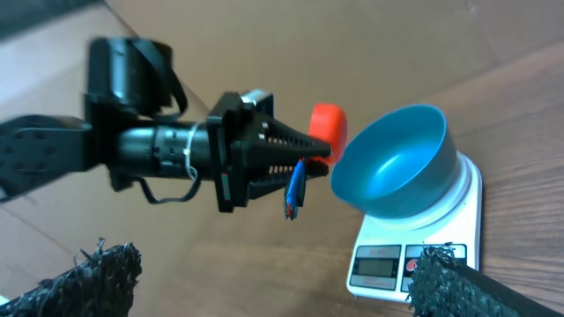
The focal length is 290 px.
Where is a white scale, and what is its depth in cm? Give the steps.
Position in the image: (392, 238)
Opposite edges: (350, 290), (481, 202)
Span in the image = √((481 − 350)² + (290 − 202)²) = 158 px
True span ≈ 18.3 cm
Distance = focal length × true span ÷ span in the image = 290 × 18.3 ÷ 158 = 33.6 cm
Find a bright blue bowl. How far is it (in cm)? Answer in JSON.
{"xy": [392, 176], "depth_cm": 41.7}
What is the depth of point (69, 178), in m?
0.803
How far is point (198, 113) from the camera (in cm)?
104.3
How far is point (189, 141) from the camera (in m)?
0.240
